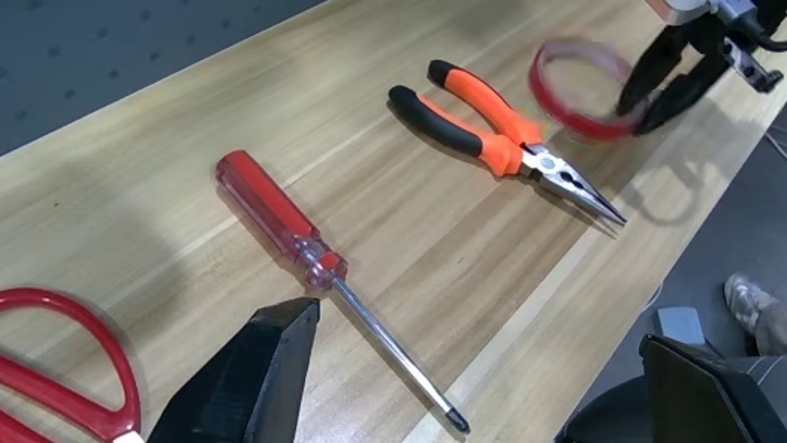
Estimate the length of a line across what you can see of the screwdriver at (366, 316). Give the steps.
Real size ~ 18.3 cm
Edges: (224, 157), (469, 431)
Size in pixels = sqrt((469 - 224)**2 + (431 - 157)**2) = 368 px
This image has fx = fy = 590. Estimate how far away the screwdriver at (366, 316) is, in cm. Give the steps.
Distance = focal length * real size / size in pixels = 590 * 18.3 / 368 = 29.3 cm
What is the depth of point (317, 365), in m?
0.28
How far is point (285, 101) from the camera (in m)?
0.36
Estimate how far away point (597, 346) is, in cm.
30.7
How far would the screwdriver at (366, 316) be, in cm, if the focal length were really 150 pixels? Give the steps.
Distance = focal length * real size / size in pixels = 150 * 18.3 / 368 = 7.5 cm
